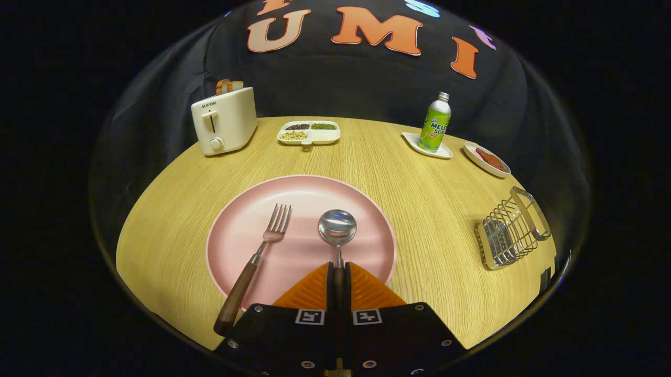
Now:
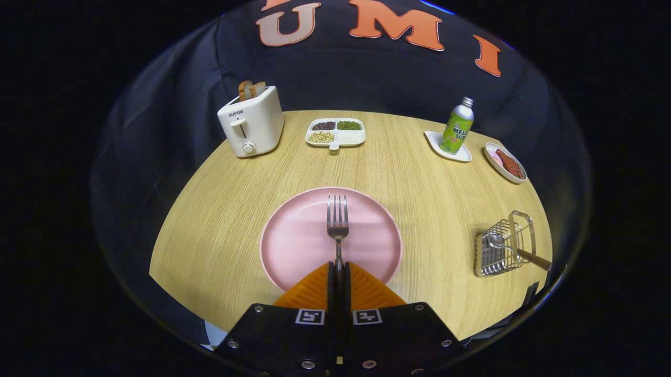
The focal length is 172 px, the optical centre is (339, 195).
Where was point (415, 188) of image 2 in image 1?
[397, 180]
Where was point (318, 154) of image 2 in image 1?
[289, 151]
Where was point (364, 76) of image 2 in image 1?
[341, 83]
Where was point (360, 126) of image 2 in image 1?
[335, 127]
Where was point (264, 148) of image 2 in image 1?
[232, 146]
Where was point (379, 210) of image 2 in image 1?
[359, 198]
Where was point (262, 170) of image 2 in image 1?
[228, 167]
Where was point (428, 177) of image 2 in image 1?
[409, 171]
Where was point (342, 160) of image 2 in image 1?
[314, 156]
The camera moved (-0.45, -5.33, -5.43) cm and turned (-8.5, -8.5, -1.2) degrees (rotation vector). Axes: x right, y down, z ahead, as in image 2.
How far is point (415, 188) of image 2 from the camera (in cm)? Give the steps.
Same point in image 1: (397, 180)
Lens distortion: small
Without the rotation = (397, 180) rotated by (8.5, 8.5, 1.2) degrees = (430, 153)
Disparity in y = 153 − 188 = -35 px
Pixels from centre = 153 − 195 = -42 px
Depth = (focal length × move down − pixels from centre × move ahead) / disparity = (172 × (-5.33) − (-42) × (-5.43)) / (-35) = (-916.76 − 228.06) / (-35) = -1144.82 / (-35) = 32.7 cm
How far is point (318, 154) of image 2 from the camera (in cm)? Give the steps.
Same point in image 1: (289, 151)
Lens distortion: too large to triangulate
Depth by eye ≈ 40.6 cm
